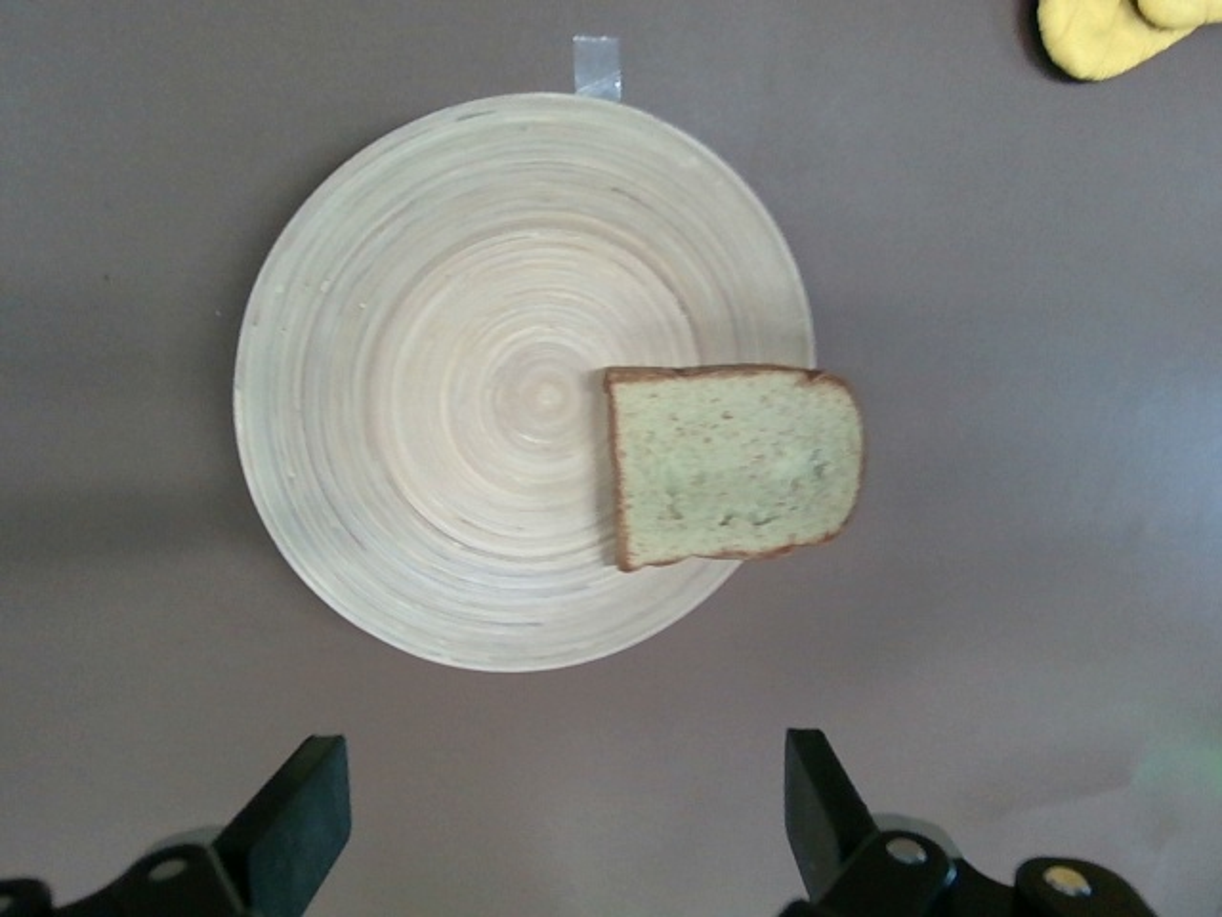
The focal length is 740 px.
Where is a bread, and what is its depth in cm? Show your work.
Pixel: (736, 459)
Edges: (614, 469), (861, 451)
Span in the image = sqrt((861 - 614)^2 + (469 - 451)^2) = 248 px
Real span ≈ 13.9 cm
Distance = focal length * real span / span in the image = 740 * 13.9 / 248 = 41.5 cm
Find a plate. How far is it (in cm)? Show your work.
Pixel: (516, 247)
Edges: (408, 652), (617, 104)
Span in the image = sqrt((617 - 408)^2 + (652 - 104)^2) = 587 px
Real span ≈ 29.8 cm
Distance = focal length * real span / span in the image = 740 * 29.8 / 587 = 37.6 cm
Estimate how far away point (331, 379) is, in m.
0.354
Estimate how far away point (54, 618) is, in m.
0.368
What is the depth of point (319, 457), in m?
0.361
